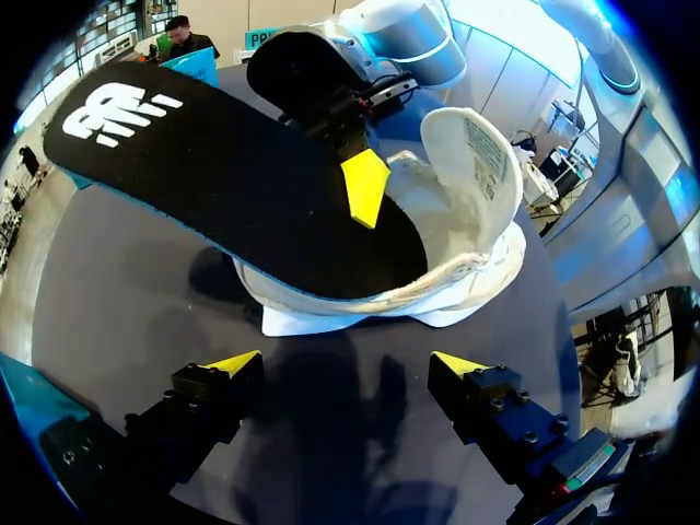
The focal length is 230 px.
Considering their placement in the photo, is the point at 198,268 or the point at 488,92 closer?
the point at 198,268

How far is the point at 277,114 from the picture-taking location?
344 mm

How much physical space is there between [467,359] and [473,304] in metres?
0.057

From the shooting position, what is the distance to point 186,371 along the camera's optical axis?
65 mm

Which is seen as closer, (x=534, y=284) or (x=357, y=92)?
(x=357, y=92)

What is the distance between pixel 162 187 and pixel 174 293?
18.2cm

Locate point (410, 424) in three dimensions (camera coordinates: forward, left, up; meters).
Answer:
(0.160, -0.054, -0.135)

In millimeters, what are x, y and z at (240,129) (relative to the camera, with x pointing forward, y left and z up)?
(72, 43, 55)

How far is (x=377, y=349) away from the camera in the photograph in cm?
18.9

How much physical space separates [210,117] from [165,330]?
19.7 centimetres

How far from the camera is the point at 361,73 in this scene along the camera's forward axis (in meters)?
0.131

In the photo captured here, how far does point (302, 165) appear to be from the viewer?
0.314 feet

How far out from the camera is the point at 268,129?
0.083 meters

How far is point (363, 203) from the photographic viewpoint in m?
0.116

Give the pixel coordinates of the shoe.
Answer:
[461, 220]

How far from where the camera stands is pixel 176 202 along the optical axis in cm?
5.3

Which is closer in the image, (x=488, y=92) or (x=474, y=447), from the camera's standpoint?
(x=474, y=447)

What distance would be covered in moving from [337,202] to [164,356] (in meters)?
0.205
